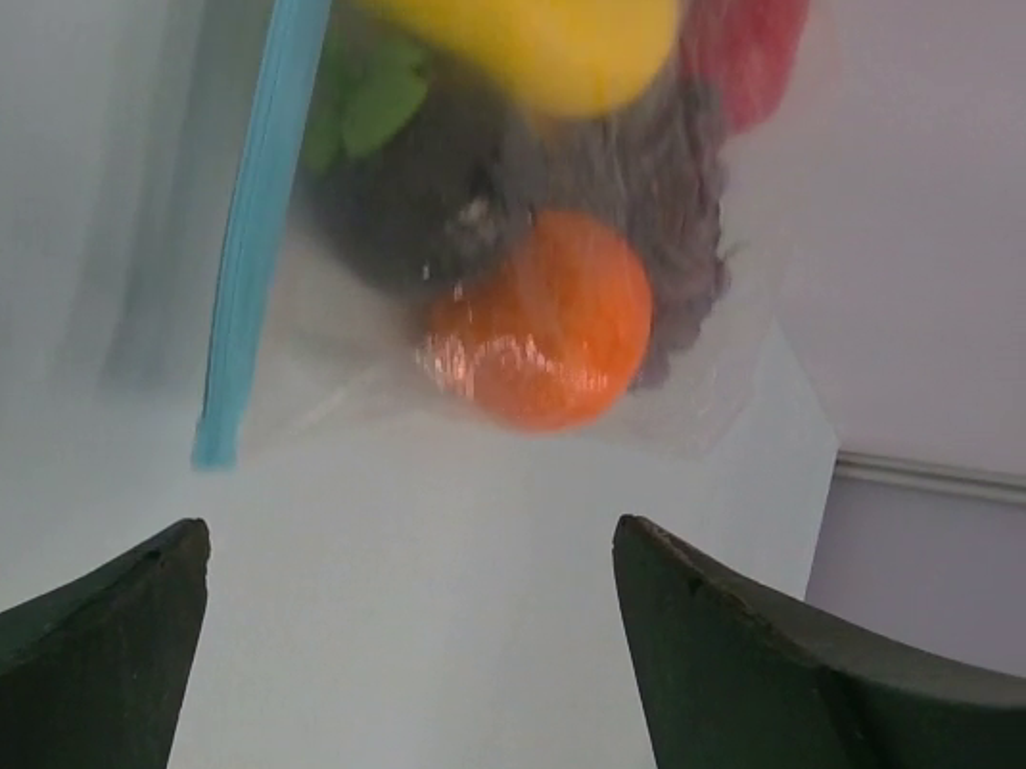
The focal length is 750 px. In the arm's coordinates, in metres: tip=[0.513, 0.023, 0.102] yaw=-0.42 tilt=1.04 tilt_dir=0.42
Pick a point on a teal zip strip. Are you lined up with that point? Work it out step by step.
Teal zip strip: pixel (240, 296)
Spot straight below the gripper: (196, 469)
Error right in the picture ≈ 0.005 m
Error up in the picture ≈ 0.045 m
Picture right, in the arm's axes = (cos(yaw), sin(yaw)) = (cos(-0.42), sin(-0.42)) = (0.913, -0.408)
Picture up, in the arm's axes = (-sin(yaw), cos(yaw)) = (0.408, 0.913)
Move = error right × picture right + error up × picture up = 0.005 × (0.913, -0.408) + 0.045 × (0.408, 0.913) = (0.023, 0.039) m
Target = tip + move = (0.513, 0.023) + (0.023, 0.039) = (0.536, 0.062) m
Length of the move = √(0.023² + 0.039²) = 0.045 m
Lined up (within 0.02 m)? 0.045 ≥ 0.02, so no
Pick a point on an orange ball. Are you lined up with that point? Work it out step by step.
Orange ball: pixel (541, 344)
Spot straight below the gripper: (196, 469)
Error right in the picture ≈ 0.101 m
Error up in the picture ≈ 0.030 m
Picture right, in the arm's axes = (cos(yaw), sin(yaw)) = (cos(-0.42), sin(-0.42)) = (0.913, -0.408)
Picture up, in the arm's axes = (-sin(yaw), cos(yaw)) = (0.408, 0.913)
Move = error right × picture right + error up × picture up = 0.101 × (0.913, -0.408) + 0.030 × (0.408, 0.913) = (0.104, -0.014) m
Target = tip + move = (0.513, 0.023) + (0.104, -0.014) = (0.617, 0.009) m
Length of the move = √(0.104² + (-0.014)²) = 0.105 m
Lined up (within 0.02 m)? 0.105 ≥ 0.02, so no
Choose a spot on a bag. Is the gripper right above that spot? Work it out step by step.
Bag: pixel (524, 225)
Spot straight below the gripper: (196, 469)
Error right in the picture ≈ 0.096 m
Error up in the picture ≈ 0.066 m
Picture right, in the arm's axes = (cos(yaw), sin(yaw)) = (cos(-0.42), sin(-0.42)) = (0.913, -0.408)
Picture up, in the arm's axes = (-sin(yaw), cos(yaw)) = (0.408, 0.913)
Move = error right × picture right + error up × picture up = 0.096 × (0.913, -0.408) + 0.066 × (0.408, 0.913) = (0.115, 0.021) m
Target = tip + move = (0.513, 0.023) + (0.115, 0.021) = (0.628, 0.044) m
Length of the move = √(0.115² + 0.021²) = 0.117 m
Lined up (within 0.02 m)? 0.117 ≥ 0.02, so no
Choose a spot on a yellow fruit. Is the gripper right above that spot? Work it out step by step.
Yellow fruit: pixel (576, 48)
Spot straight below the gripper: (196, 469)
Error right in the picture ≈ 0.099 m
Error up in the picture ≈ 0.114 m
Picture right, in the arm's axes = (cos(yaw), sin(yaw)) = (cos(-0.42), sin(-0.42)) = (0.913, -0.408)
Picture up, in the arm's axes = (-sin(yaw), cos(yaw)) = (0.408, 0.913)
Move = error right × picture right + error up × picture up = 0.099 × (0.913, -0.408) + 0.114 × (0.408, 0.913) = (0.137, 0.064) m
Target = tip + move = (0.513, 0.023) + (0.137, 0.064) = (0.650, 0.087) m
Length of the move = √(0.137² + 0.064²) = 0.151 m
Lined up (within 0.02 m)? 0.151 ≥ 0.02, so no
